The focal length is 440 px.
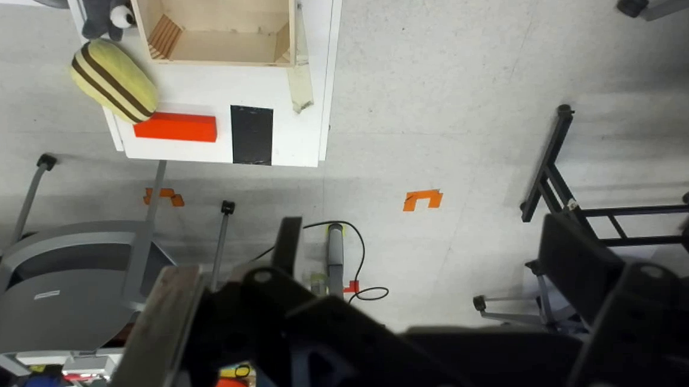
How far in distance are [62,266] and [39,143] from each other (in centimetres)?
59.2

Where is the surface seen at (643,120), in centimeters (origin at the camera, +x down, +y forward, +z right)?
(-25.3, 149.8, 102.9)

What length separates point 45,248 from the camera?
3.844ft

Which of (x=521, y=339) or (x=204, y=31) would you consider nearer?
(x=521, y=339)

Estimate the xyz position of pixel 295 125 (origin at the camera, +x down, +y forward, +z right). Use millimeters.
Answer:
(-80, 510, -57)

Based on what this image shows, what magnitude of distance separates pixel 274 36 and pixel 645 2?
118.5 cm

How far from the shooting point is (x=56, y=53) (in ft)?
4.27

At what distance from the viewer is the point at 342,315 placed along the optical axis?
92 millimetres

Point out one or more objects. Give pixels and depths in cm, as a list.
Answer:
- red block (176,127): 48.9 cm
- box (221,6): 41.2 cm

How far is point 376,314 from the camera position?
227.3cm

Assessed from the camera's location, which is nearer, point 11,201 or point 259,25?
point 259,25

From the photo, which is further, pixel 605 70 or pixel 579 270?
pixel 605 70

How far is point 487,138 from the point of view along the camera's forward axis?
59.62 inches

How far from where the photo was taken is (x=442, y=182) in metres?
1.64

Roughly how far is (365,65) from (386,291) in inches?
46.89

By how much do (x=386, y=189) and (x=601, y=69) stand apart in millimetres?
800

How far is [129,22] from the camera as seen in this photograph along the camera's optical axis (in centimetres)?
37.7

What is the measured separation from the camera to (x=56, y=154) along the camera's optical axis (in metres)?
1.55
